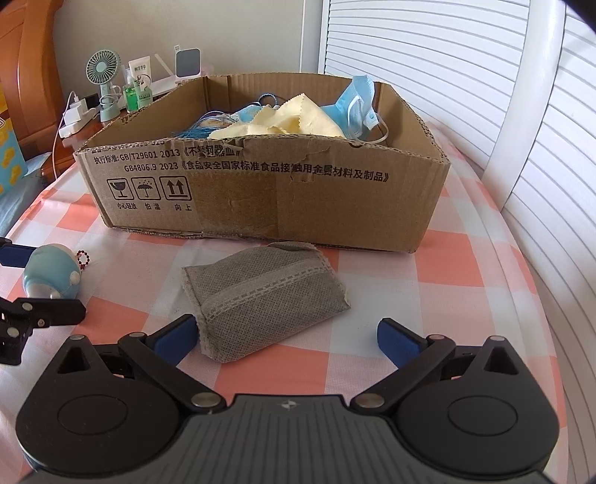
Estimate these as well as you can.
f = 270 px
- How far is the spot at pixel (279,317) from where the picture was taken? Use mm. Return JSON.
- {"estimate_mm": 148}
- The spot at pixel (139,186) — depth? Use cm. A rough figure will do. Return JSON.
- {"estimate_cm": 17}
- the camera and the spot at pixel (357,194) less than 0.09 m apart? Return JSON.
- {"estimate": false}
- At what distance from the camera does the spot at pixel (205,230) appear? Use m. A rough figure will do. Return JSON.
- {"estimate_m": 0.19}
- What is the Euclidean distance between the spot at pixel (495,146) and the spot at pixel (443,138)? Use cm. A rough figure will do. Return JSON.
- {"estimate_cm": 11}
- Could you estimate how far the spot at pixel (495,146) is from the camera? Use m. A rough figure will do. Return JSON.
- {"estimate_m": 0.26}
